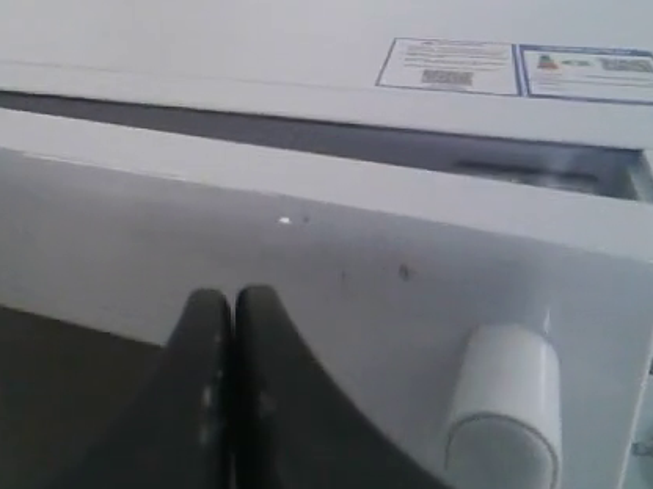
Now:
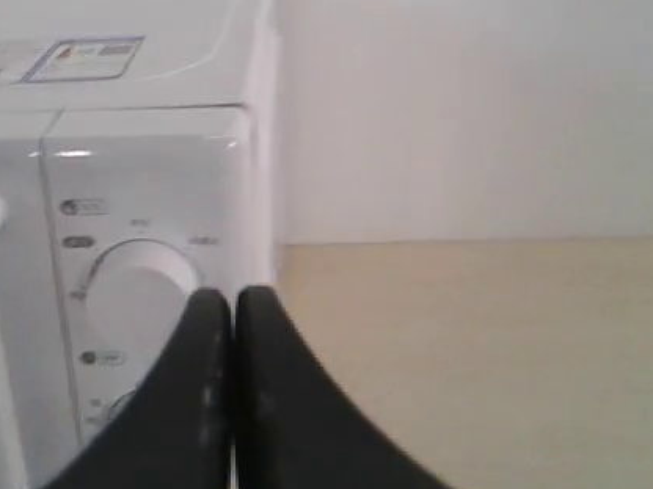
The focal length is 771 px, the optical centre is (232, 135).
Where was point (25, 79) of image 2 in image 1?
[524, 92]
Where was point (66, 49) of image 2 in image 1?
[541, 57]
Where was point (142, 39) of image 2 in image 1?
[651, 55]
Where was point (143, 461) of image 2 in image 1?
on the gripper
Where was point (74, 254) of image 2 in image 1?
out of view
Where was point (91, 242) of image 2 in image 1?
out of view
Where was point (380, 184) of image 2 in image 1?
out of view
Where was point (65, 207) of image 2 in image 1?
out of view
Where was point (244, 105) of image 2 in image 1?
out of view
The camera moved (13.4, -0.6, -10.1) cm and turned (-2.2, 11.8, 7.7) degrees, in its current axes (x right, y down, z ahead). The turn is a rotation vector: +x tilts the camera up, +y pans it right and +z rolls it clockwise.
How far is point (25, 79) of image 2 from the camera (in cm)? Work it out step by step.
Same point in image 1: (524, 92)
Lens distortion: small
Corrected for the turn = (524, 92) rotated by (2.2, -11.8, -7.7) degrees = (345, 39)
Shift in x = 345 - 25 = 320 px
Pixels from centre = 345 - 232 = 113 px
Depth = (focal length * move right - pixels from centre * move ahead) / shift = (771 * 13.4 - 113 * (-10.1)) / 320 = (10331.4 - (-1141.3)) / 320 = 11472.7 / 320 = 35.9 cm
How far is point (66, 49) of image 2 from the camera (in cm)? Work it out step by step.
Same point in image 1: (541, 57)
Lens distortion: small
Corrected for the turn = (541, 57) rotated by (2.2, -11.8, -7.7) degrees = (356, 4)
Shift in x = 356 - 66 = 290 px
Pixels from centre = 356 - 232 = 124 px
Depth = (focal length * move right - pixels from centre * move ahead) / shift = (771 * 13.4 - 124 * (-10.1)) / 290 = (10331.4 - (-1252.4)) / 290 = 11583.8 / 290 = 39.9 cm
